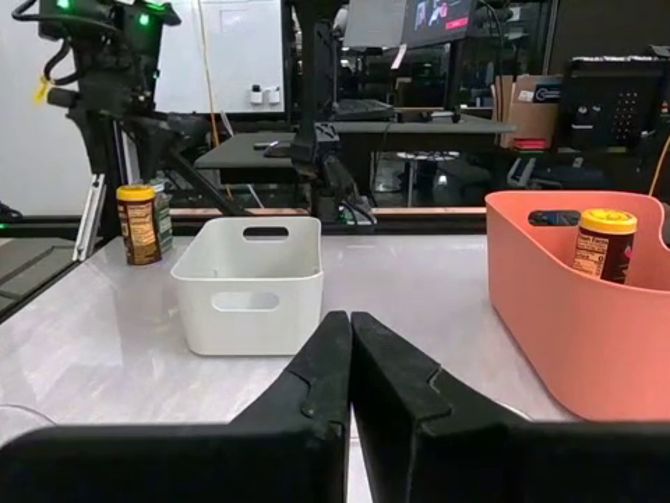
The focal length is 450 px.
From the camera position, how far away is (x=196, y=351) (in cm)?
42.3

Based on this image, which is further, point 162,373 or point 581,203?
point 581,203

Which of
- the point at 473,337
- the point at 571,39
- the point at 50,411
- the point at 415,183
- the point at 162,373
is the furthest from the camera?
the point at 415,183

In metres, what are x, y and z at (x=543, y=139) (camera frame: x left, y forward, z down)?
(-0.877, 1.972, -0.475)

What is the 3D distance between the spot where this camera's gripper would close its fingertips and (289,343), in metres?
0.321

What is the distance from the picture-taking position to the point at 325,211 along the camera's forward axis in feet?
2.532

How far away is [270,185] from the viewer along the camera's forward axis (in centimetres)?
106.4

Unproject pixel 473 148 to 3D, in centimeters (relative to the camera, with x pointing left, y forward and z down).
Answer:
(-34.3, 115.4, -25.6)

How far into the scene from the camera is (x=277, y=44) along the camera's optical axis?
7.967ft

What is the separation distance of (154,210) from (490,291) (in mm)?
454

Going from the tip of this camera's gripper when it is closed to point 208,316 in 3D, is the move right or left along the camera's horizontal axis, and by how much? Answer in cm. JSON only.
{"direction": "left", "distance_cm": 11.8}

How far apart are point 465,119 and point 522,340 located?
37.38 inches

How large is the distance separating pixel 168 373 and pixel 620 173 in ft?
8.226

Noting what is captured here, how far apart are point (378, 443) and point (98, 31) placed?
0.571m

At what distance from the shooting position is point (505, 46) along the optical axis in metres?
2.399

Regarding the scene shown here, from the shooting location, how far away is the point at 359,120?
4.007 feet

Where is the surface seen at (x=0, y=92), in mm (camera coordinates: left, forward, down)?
(1864, 2375, -884)

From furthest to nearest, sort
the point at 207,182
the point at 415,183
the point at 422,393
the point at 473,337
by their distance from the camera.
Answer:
the point at 415,183, the point at 207,182, the point at 473,337, the point at 422,393

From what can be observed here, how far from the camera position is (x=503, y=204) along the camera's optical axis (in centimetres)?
54.0

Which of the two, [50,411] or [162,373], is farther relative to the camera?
[162,373]

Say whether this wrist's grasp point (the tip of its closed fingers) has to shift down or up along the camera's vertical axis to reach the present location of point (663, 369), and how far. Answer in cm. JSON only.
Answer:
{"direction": "down", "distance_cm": 5.9}

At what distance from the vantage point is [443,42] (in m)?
1.202

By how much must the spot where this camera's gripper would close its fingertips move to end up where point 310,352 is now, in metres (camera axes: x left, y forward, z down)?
(0.007, -0.029, -0.001)

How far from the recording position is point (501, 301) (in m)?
0.492

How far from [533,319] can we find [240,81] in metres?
2.401

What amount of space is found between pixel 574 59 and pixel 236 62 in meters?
1.620

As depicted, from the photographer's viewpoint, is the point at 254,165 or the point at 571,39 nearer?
the point at 254,165
